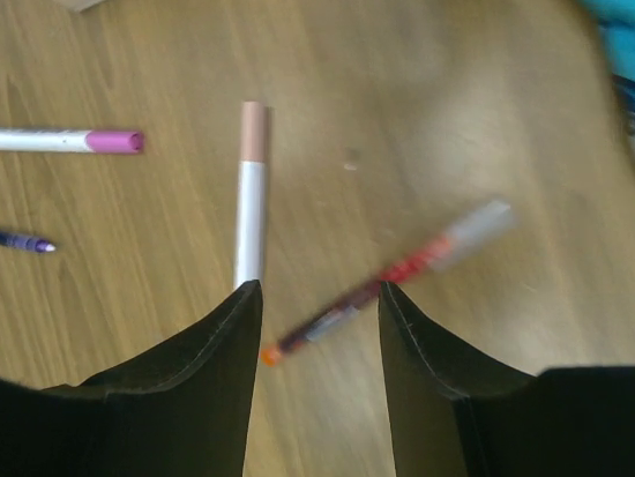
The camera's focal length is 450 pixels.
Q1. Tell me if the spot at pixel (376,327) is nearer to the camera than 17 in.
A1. yes

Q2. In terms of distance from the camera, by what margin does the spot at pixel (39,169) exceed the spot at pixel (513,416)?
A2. The depth offset of the spot at pixel (39,169) relative to the spot at pixel (513,416) is 9.6 in.

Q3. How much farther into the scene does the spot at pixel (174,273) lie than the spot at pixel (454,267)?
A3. Depth-wise, the spot at pixel (174,273) exceeds the spot at pixel (454,267) by 1.9 in.

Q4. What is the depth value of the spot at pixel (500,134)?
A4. Looking through the camera, the spot at pixel (500,134) is about 7.9 in away.

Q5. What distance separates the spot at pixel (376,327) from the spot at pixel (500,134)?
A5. Going straight from the spot at pixel (376,327) to the spot at pixel (500,134) covers 4.3 in.

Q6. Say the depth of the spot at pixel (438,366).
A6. Along the camera's viewing axis, the spot at pixel (438,366) is 3.1 in out.

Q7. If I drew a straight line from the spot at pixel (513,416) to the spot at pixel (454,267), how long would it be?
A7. The spot at pixel (513,416) and the spot at pixel (454,267) sit about 6.9 in from each other.

